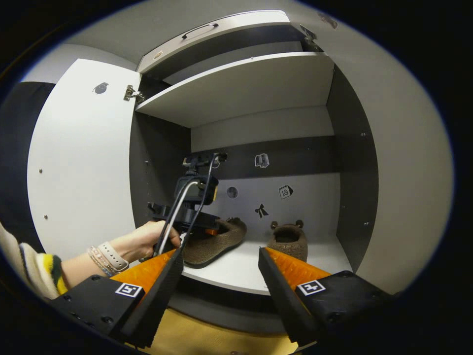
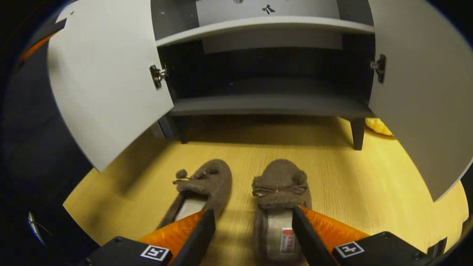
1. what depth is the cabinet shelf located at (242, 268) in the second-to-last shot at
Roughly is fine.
287 millimetres
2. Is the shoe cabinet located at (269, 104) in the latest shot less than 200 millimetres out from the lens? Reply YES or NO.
NO
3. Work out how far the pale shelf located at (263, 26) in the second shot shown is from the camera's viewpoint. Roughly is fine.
255 millimetres
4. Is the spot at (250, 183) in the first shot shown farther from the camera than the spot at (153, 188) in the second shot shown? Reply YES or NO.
YES
